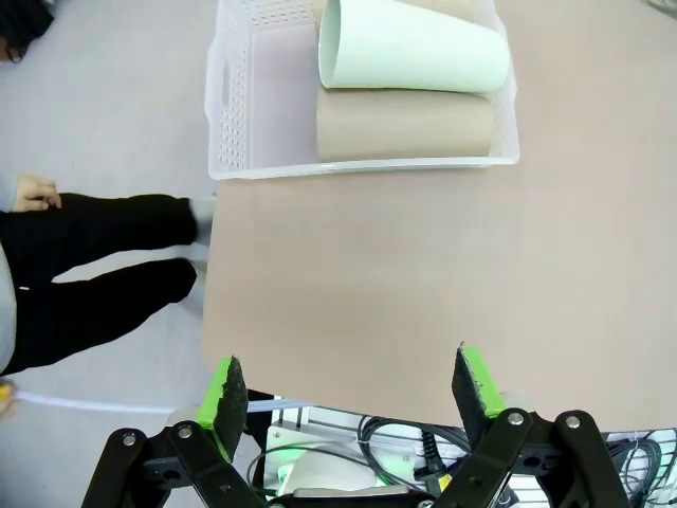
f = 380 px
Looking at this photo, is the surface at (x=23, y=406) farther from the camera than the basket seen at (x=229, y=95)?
yep
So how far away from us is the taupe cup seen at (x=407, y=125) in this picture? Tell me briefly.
Its depth is about 0.332 metres.
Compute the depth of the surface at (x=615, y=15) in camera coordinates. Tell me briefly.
Around 0.339 metres.
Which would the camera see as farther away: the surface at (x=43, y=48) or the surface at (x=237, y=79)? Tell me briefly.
The farther one is the surface at (x=43, y=48).
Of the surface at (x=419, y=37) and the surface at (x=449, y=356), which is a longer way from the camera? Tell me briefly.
The surface at (x=449, y=356), I'd say.
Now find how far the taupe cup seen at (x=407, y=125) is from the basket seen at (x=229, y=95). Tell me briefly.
roughly 0.227 metres
